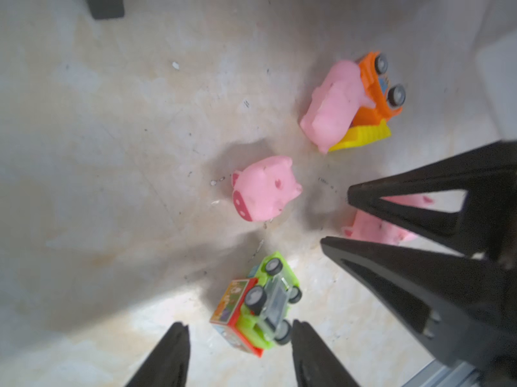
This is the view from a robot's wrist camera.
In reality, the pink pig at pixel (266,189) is 0.04 meters wide.
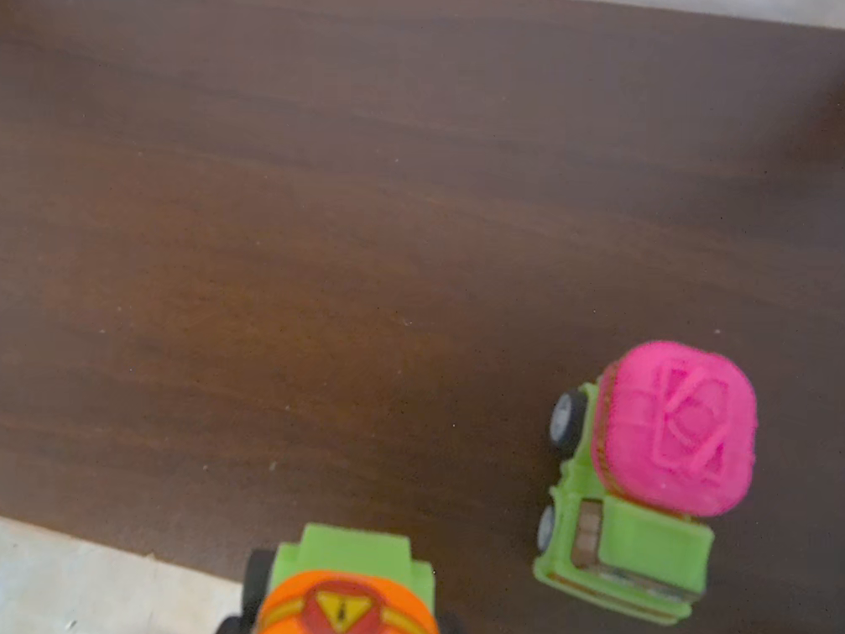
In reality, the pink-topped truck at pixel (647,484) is 0.04 meters wide.
